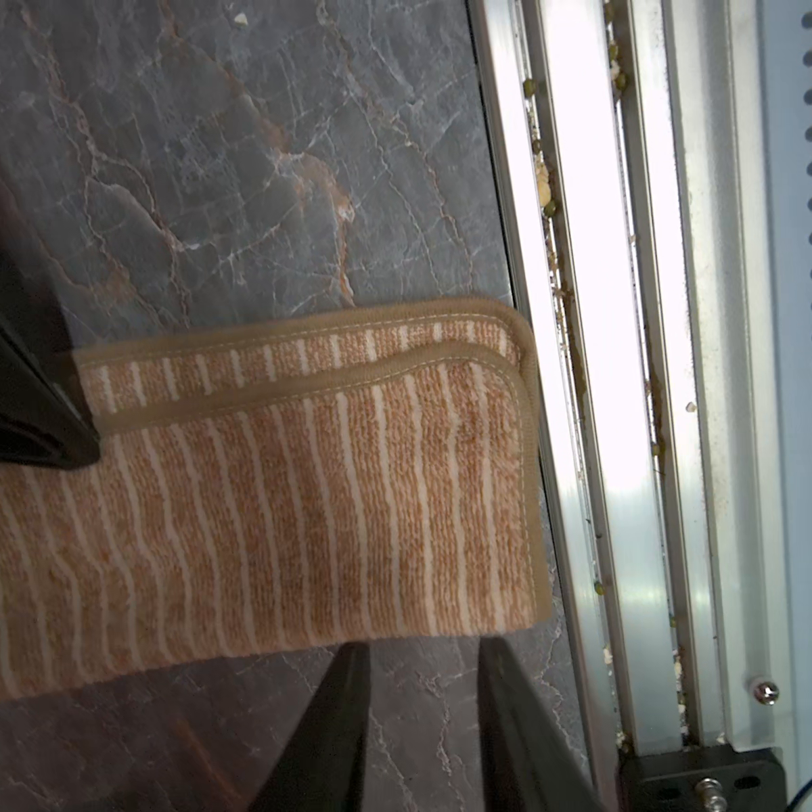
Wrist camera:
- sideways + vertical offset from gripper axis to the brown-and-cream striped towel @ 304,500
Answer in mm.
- Left: 49mm and down: 30mm.
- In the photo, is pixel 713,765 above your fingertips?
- No.
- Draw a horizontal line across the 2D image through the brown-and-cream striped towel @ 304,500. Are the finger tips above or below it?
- Below.
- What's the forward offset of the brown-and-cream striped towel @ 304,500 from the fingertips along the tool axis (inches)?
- 3.5in.
